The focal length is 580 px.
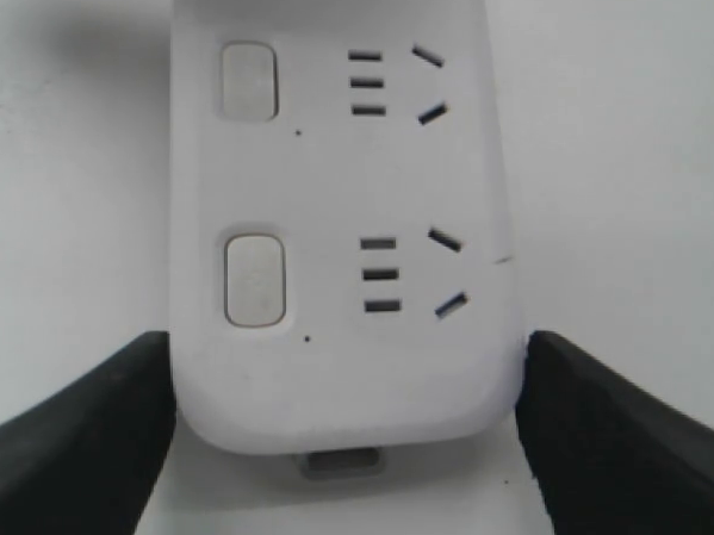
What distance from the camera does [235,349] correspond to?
4.21 inches

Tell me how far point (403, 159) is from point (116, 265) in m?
0.07

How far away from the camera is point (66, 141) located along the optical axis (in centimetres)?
14.2

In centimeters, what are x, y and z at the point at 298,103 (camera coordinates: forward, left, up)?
(12.0, 1.2, 3.4)

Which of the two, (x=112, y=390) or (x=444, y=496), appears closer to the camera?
(x=112, y=390)

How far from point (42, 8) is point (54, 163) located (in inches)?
1.69

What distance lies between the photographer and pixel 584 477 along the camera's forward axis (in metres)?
0.08

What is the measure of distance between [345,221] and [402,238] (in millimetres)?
12

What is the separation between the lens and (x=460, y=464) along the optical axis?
0.467 ft

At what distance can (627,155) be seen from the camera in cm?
16.9

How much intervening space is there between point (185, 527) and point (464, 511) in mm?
63

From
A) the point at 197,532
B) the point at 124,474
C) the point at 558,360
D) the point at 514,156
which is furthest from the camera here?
the point at 514,156

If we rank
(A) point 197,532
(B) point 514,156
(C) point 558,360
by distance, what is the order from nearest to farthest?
(C) point 558,360, (A) point 197,532, (B) point 514,156

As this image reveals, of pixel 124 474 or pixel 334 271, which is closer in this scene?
pixel 124 474

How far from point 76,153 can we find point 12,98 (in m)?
0.02

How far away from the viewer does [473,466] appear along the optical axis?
14.3 cm

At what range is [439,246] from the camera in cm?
11.9

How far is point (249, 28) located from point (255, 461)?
0.10 meters

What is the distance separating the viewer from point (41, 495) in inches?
2.43

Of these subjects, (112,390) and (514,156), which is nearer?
(112,390)

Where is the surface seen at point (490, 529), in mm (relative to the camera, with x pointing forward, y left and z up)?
(141, -31, -61)

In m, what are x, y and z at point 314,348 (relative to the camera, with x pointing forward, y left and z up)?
(0.109, 0.008, -0.015)

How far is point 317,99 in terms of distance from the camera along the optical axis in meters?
0.12
